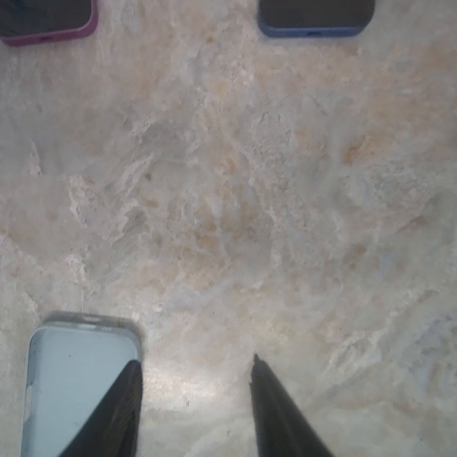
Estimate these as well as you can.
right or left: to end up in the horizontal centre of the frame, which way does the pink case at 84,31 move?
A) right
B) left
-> A
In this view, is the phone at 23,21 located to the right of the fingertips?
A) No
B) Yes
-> A
